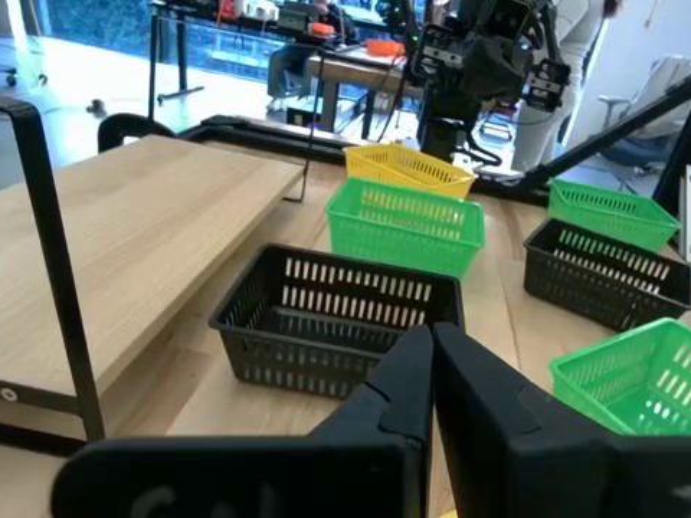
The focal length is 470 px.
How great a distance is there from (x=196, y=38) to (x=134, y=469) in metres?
5.273

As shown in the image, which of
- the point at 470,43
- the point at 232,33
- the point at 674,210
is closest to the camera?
the point at 470,43

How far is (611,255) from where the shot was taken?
47.9cm

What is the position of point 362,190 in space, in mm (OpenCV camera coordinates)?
(20, -77, 530)

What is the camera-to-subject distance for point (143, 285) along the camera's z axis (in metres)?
0.318

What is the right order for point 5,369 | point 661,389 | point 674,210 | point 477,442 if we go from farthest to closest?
1. point 674,210
2. point 661,389
3. point 5,369
4. point 477,442

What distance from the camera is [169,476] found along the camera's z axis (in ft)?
0.123

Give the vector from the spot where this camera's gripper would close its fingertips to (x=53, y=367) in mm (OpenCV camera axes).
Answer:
(-165, 34, 137)

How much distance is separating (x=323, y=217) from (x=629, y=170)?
10.876 feet

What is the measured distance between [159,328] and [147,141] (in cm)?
36.3

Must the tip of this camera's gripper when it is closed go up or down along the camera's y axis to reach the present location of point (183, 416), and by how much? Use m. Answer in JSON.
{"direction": "down", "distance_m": 0.073}

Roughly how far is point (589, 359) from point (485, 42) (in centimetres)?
36.4

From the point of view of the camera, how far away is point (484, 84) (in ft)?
1.631

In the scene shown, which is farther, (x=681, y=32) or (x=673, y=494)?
(x=681, y=32)

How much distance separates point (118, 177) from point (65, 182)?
0.148ft

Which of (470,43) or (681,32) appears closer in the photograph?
(470,43)

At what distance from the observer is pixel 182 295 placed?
32.0 centimetres

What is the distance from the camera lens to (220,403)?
29.3cm

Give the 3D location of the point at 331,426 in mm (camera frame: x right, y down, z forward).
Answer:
(-2, 22, 61)

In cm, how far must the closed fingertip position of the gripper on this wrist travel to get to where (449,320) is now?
24.6

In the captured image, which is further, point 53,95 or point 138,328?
point 53,95

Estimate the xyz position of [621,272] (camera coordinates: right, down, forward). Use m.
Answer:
(0.296, 0.015, 0.472)

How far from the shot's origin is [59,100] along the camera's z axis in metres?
3.793

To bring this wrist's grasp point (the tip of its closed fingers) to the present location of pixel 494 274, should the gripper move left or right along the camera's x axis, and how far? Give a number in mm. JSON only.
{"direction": "right", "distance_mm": 140}

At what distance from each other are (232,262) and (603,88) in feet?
12.714

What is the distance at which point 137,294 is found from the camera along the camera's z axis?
0.308 metres

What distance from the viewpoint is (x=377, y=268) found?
369 millimetres
